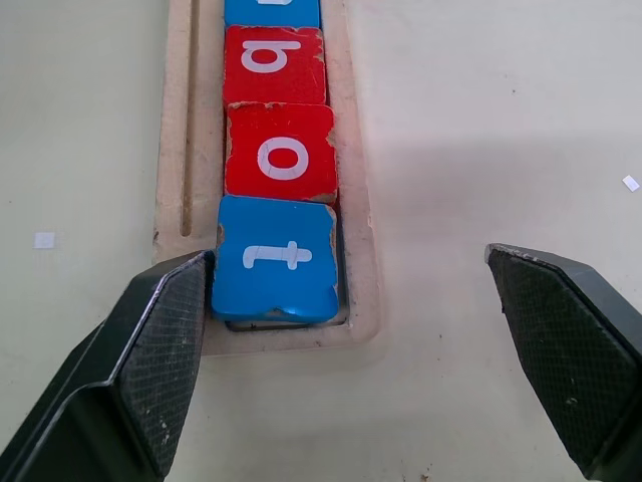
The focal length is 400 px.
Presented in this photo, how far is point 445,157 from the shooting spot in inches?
4.94

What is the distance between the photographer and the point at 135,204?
11.0cm

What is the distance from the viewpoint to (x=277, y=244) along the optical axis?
97 millimetres

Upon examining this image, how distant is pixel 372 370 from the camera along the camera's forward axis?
0.326 ft

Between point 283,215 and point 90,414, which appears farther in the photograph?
point 283,215

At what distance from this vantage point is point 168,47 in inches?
4.91

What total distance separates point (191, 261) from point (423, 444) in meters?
0.070

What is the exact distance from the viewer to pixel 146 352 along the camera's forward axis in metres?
0.063

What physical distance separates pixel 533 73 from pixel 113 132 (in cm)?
14.4

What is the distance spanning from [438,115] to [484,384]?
8.4cm

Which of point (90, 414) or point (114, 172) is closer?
point (90, 414)

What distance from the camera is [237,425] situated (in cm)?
9.3

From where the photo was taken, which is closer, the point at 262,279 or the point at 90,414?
the point at 90,414

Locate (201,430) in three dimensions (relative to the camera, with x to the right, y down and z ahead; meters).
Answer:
(-0.027, 0.045, 0.092)

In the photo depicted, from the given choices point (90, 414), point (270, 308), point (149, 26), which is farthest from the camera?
point (149, 26)

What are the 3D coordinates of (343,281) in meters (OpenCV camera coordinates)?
(0.007, 0.011, 0.104)

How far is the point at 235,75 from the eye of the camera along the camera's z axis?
0.383ft

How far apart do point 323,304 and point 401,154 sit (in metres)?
0.058

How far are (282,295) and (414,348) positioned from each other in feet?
0.124

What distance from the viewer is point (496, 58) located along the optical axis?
0.144 meters

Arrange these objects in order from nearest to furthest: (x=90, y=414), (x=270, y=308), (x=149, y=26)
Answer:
1. (x=90, y=414)
2. (x=270, y=308)
3. (x=149, y=26)

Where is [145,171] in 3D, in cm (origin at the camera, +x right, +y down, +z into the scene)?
(-4.9, -2.0, 11.4)
